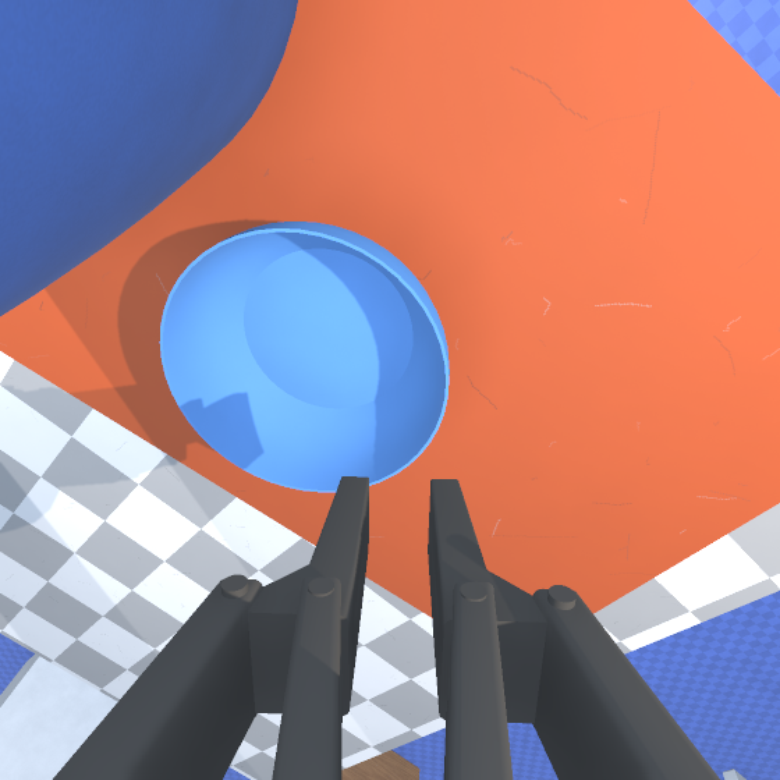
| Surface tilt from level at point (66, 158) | 85° |
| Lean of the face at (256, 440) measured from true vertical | 13° |
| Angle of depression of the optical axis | 59° |
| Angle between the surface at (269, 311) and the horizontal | 0° |
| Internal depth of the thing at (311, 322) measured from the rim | 4.5 cm |
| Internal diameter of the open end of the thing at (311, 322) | 12.1 cm |
